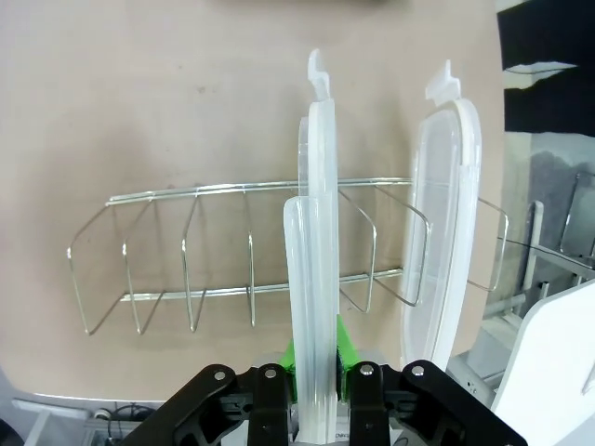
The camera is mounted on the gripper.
> Camera-to-pixel 219,86 range?
a. 14 centimetres b. 25 centimetres c. 45 centimetres
b.
> Find the depth of pixel 211,87.
a. 24 centimetres b. 217 centimetres c. 51 centimetres d. 105 centimetres
a.
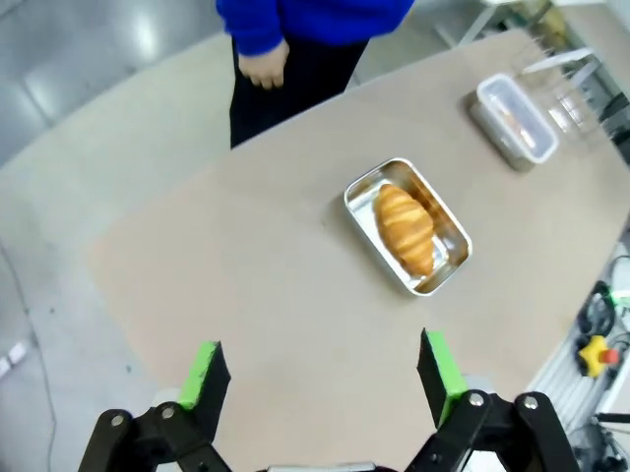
> Camera-to-pixel 281,319 range?
a. 47 centimetres b. 30 centimetres c. 20 centimetres d. 13 centimetres
a.
> Find the depth of pixel 227,59.
a. 319 centimetres b. 622 centimetres c. 1216 centimetres d. 163 centimetres
d.
